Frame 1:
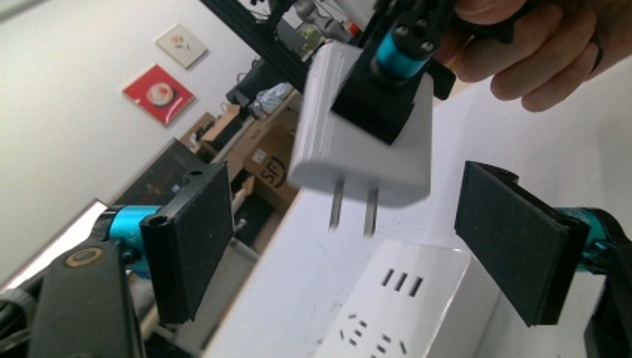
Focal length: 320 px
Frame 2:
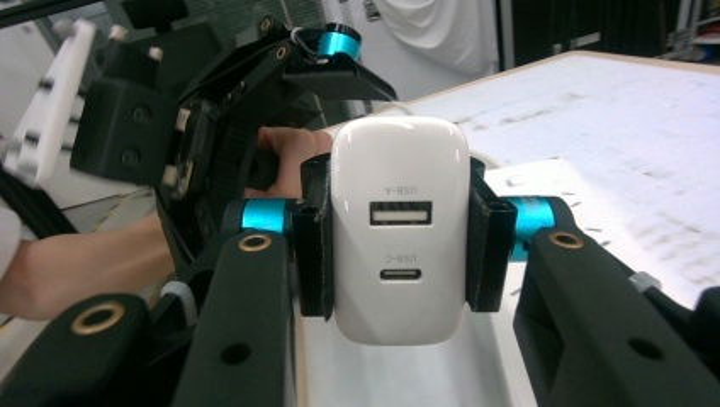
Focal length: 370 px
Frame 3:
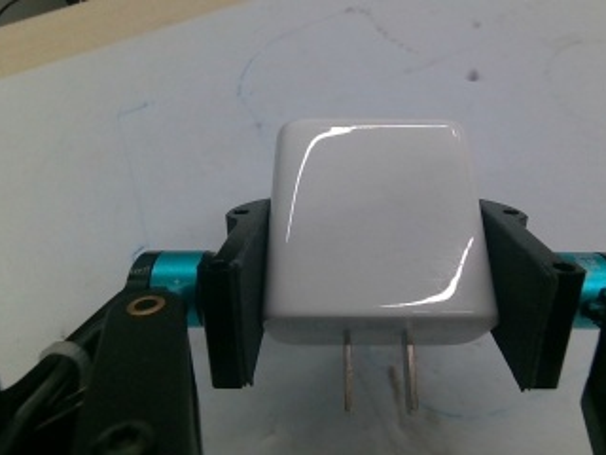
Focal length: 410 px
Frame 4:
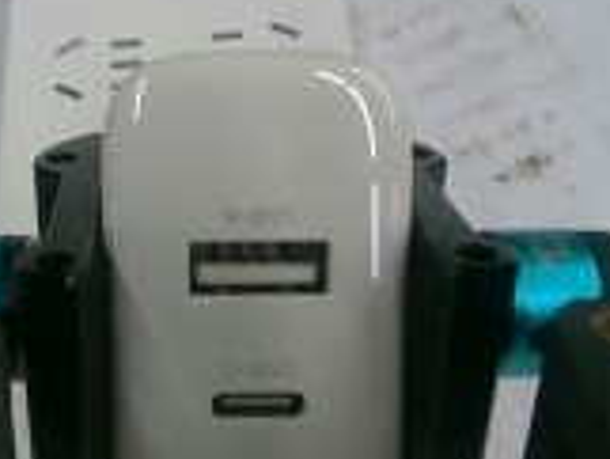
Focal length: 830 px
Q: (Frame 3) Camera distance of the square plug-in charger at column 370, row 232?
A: That's 8.6 cm.
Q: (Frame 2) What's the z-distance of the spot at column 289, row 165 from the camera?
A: The depth is 20.2 cm.
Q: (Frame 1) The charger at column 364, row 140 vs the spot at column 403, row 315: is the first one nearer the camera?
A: Yes
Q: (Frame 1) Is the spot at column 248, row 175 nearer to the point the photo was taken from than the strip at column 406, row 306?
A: No
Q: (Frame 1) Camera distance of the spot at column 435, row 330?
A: Around 16.3 cm.
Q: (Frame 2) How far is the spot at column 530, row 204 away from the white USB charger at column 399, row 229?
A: The distance is about 3.3 cm.
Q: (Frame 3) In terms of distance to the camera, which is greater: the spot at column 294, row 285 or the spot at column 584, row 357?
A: That's the spot at column 584, row 357.
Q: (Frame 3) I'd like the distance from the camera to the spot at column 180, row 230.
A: Looks like 15.6 cm.
